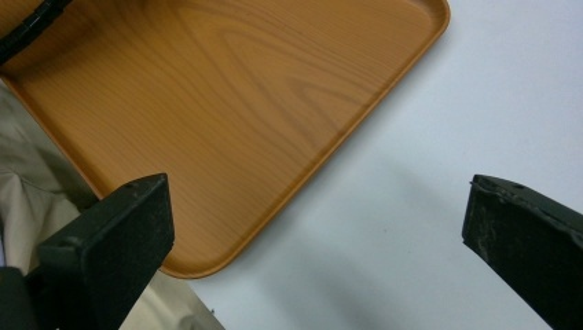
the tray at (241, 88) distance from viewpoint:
21.5 cm.
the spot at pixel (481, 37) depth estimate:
21.5 cm.
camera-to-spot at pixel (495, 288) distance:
15.7 cm.
